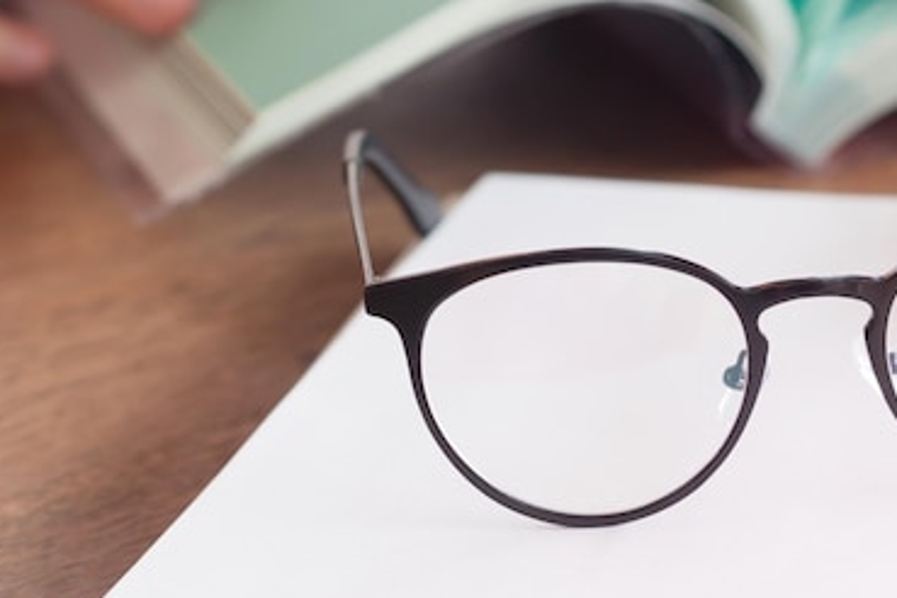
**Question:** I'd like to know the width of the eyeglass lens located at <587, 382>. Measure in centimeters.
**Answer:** The eyeglass lens located at <587, 382> measures 5.1 centimeters across.

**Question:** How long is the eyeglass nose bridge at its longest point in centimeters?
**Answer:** Lengthwise, the eyeglass nose bridge comes in at around 2.2 centimeters.

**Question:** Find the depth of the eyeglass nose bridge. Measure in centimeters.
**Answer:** The range from the camera to the eyeglass nose bridge is 37.7 centimeters.

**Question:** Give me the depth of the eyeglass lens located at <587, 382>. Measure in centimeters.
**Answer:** The eyeglass lens located at <587, 382> lies at roughly 38.1 centimeters from the camera.

